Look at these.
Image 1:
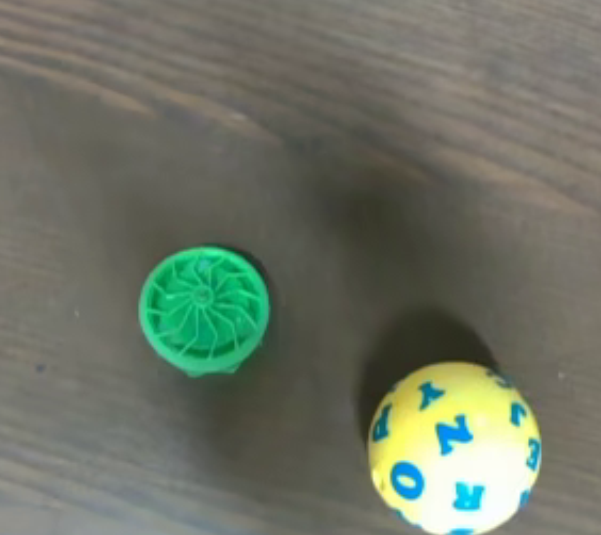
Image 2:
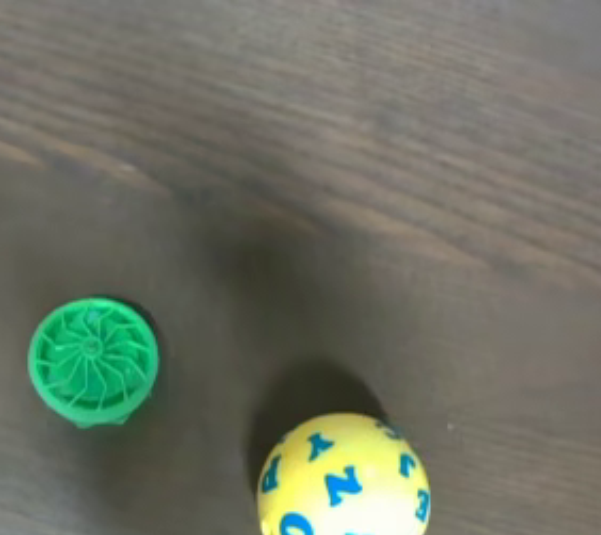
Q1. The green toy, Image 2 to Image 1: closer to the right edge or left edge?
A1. Right edge

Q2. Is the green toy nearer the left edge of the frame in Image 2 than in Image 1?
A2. Yes

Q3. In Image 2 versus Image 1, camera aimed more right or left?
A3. Right

